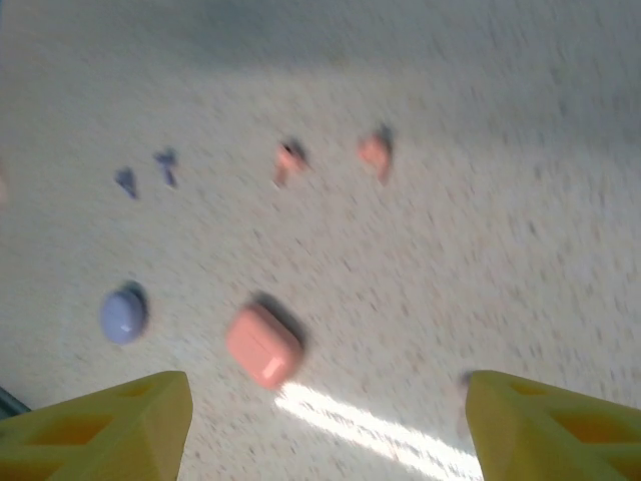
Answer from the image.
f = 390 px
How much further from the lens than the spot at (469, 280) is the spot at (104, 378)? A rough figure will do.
The gap is 0.16 metres.
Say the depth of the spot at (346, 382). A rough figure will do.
The depth is 0.26 metres.
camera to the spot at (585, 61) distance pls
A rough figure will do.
Depth: 0.21 metres.
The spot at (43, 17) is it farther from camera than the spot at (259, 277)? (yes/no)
yes
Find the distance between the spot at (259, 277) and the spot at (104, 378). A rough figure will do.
It comes to 0.22 metres.
